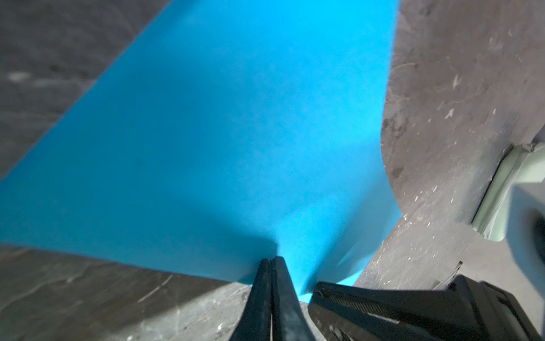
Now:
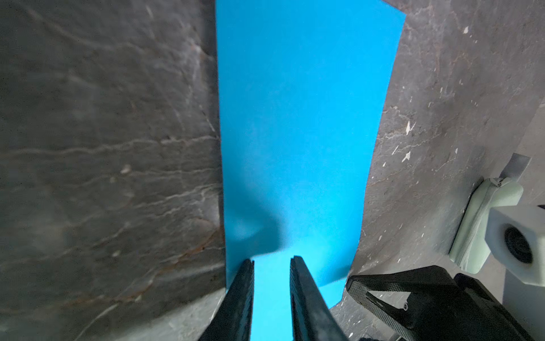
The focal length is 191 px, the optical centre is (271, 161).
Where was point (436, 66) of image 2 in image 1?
[489, 12]
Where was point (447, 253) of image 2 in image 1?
[470, 222]
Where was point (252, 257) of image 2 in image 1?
moved
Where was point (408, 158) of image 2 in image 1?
[450, 115]
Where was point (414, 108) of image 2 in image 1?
[463, 59]
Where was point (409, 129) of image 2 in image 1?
[455, 83]
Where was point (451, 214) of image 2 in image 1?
[479, 181]
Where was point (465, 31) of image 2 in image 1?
out of view
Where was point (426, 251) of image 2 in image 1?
[452, 218]
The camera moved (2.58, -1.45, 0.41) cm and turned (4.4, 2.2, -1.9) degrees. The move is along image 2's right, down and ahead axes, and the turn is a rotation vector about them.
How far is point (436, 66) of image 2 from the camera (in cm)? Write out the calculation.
Match in image 1: (489, 12)
Lens distortion: small, but non-square pixels can throw off triangulation
Depth: about 12.9 cm
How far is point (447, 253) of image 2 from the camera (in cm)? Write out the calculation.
Match in image 1: (470, 222)
Lens distortion: small, but non-square pixels can throw off triangulation
Depth: about 37.5 cm
